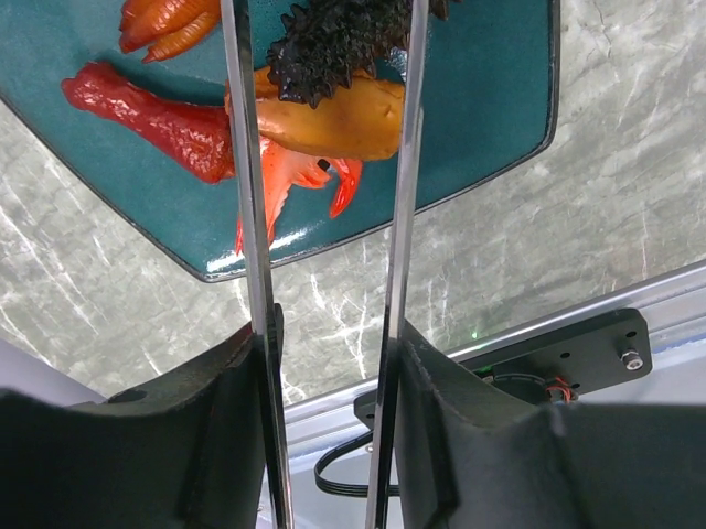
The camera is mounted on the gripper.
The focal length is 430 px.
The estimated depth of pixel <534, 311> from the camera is 26.4 cm.
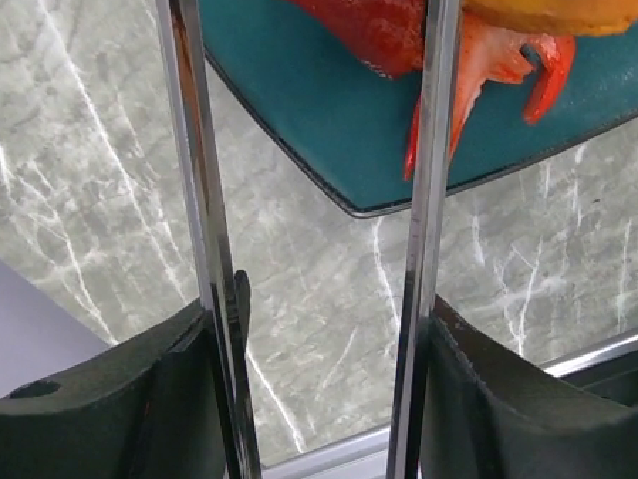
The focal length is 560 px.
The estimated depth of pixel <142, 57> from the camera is 20.3 cm.
